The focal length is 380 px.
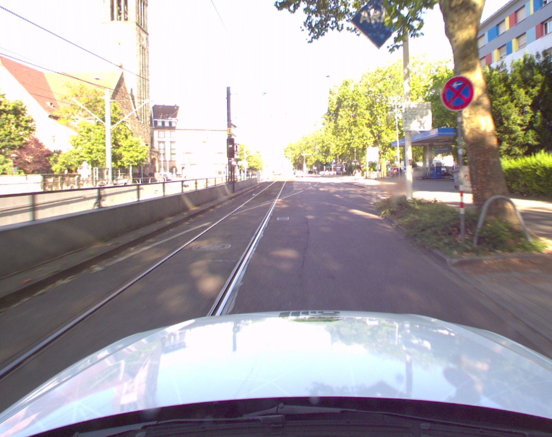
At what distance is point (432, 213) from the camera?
9.04 metres

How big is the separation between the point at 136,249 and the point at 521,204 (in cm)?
1265

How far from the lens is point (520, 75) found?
15765 millimetres

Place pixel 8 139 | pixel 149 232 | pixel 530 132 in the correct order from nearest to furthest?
pixel 149 232
pixel 530 132
pixel 8 139

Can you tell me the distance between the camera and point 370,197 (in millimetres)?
21294

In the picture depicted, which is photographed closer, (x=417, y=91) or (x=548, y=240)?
(x=548, y=240)

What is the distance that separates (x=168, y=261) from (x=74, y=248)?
1605 millimetres

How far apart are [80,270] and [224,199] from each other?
44.7 ft

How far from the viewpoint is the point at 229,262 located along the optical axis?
6765mm

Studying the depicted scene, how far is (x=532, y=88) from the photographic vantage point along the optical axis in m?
16.1

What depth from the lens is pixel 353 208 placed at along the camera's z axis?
51.7ft

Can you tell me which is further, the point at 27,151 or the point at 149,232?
the point at 27,151

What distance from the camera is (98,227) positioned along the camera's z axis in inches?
307

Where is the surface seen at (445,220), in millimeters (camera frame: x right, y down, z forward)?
(3247, 36, 7014)

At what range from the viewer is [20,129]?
46.2 metres

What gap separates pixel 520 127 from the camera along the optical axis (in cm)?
1540

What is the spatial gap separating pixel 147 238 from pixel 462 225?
6.70 meters

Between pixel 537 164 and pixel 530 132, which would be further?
pixel 530 132

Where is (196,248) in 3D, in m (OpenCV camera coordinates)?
(-1.61, 0.57, 8.09)

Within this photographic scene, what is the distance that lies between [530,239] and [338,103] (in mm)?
61102

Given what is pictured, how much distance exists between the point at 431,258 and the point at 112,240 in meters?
6.41

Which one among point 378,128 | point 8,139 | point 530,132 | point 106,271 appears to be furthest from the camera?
point 378,128

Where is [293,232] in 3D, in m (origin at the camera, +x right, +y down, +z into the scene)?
(0.47, 0.32, 9.61)
